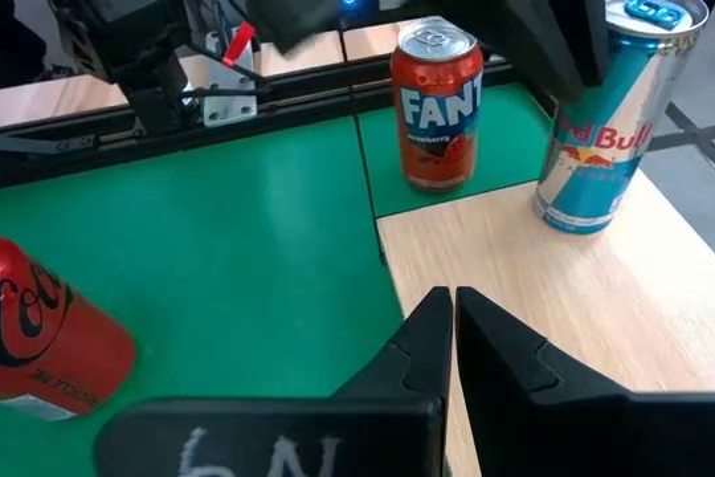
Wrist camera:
After spinning the image a full circle, would the Red Bull can seen at column 613, row 126 lie left or right of centre?
=> Right.
Which side edge of the image is the red Coke can seen at column 52, row 346 not nearer to than the red Fanta can seen at column 437, row 107, right or left?
=> Right.
Setting something down next to the Red Bull can seen at column 613, row 126 but not between the Red Bull can seen at column 613, row 126 and the red Coke can seen at column 52, row 346, which side of the Red Bull can seen at column 613, row 126 should it go, right or left?
=> Right.
